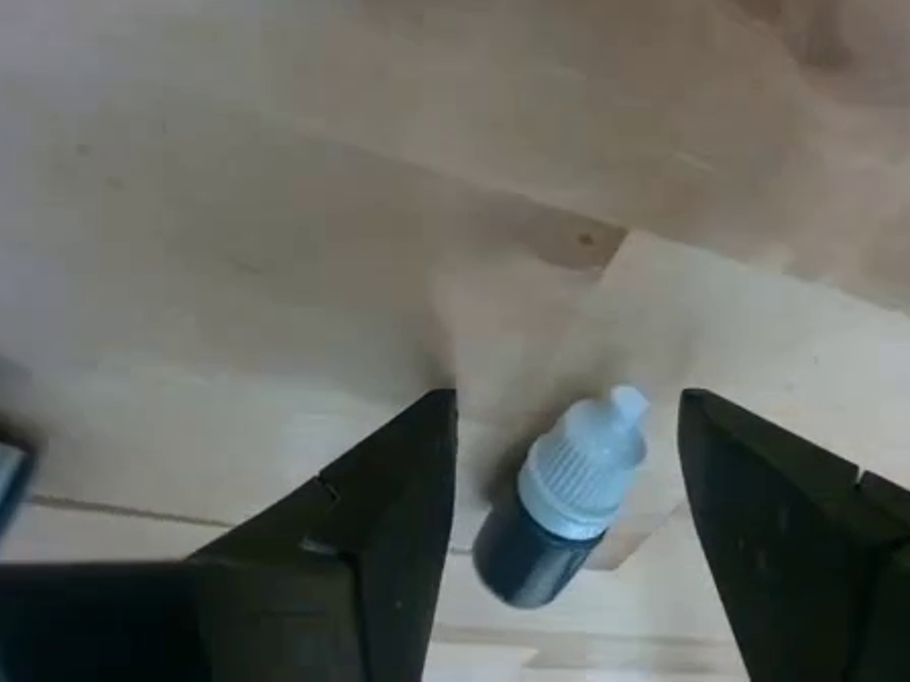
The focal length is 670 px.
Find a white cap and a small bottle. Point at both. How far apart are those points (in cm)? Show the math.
White cap: at (587, 457), depth ≈ 10.6 cm
Small bottle: at (546, 528), depth ≈ 11.2 cm
Offset across the image ≈ 1.5 cm
Depth offset = 11.2 - 10.6 = 0.6 cm
Straight-line distance = √(offset across the image² + depth offset²) = √(1.5² + 0.6²) = 1.6 cm
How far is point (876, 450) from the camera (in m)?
0.132
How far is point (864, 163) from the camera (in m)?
0.087
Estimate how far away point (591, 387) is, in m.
0.111
